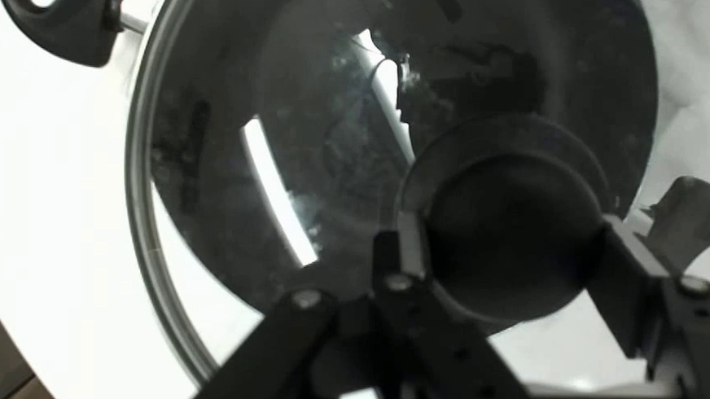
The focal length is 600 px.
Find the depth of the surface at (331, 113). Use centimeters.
20.8 cm from the camera.
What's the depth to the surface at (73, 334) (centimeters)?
About 45.7 cm.
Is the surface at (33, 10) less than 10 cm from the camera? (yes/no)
No.
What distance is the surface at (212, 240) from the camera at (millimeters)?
The camera is 230 mm from the surface at (212, 240).
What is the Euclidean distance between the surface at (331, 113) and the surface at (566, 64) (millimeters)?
roughly 82 mm
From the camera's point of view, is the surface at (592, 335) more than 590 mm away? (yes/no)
No.
